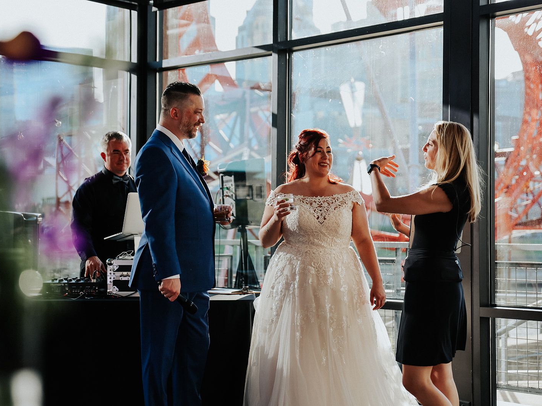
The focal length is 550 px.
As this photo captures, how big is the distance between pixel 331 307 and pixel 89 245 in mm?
1669

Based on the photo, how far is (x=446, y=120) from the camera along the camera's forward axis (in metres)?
3.48

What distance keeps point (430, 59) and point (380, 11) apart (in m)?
0.51

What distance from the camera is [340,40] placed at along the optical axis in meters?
3.94

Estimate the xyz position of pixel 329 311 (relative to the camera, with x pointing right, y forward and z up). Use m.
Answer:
(0.29, 2.77, -0.55)

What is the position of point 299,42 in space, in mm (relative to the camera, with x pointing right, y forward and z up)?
(210, 4045, 1179)

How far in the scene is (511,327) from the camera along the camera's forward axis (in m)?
3.40

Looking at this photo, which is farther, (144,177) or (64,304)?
(64,304)

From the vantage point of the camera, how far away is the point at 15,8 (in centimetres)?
428

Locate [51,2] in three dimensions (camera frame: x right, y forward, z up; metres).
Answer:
(-1.76, 4.46, 1.62)

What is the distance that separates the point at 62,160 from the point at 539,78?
3.54 meters

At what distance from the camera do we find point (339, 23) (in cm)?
398

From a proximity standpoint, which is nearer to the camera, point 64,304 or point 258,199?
point 64,304

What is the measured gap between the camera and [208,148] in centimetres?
460

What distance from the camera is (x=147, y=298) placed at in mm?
2404

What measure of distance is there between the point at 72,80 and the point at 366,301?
310 centimetres

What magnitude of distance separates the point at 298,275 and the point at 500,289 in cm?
142

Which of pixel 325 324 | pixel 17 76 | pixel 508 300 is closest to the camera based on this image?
pixel 325 324

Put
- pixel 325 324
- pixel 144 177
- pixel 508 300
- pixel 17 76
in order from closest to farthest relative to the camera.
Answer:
pixel 144 177, pixel 325 324, pixel 508 300, pixel 17 76

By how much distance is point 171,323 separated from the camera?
239 centimetres

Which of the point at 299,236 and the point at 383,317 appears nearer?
the point at 299,236

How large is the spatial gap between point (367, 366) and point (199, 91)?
158 cm

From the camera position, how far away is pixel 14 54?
14.0 ft
